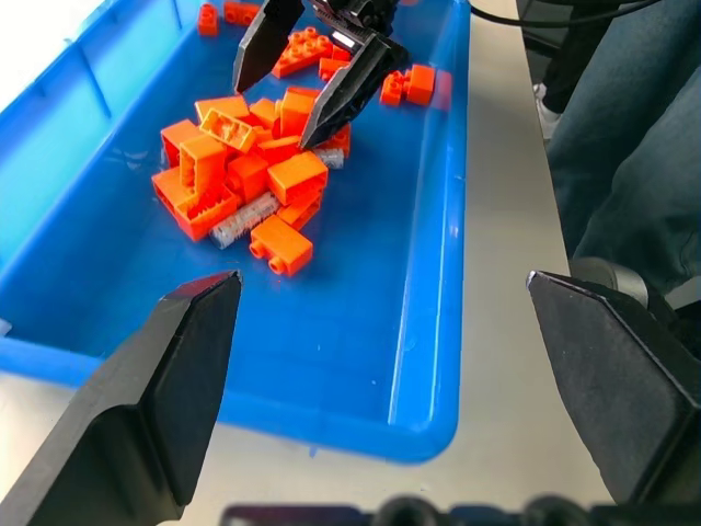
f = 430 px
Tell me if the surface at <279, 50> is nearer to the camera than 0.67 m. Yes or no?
Yes
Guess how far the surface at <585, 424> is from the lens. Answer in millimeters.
I'd estimate 76 mm.
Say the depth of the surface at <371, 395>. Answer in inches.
The depth is 8.1 in.
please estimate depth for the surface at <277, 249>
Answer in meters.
Approximately 0.227 m.
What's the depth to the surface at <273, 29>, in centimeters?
26.8 cm, roughly.
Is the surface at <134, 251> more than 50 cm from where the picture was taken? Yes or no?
No
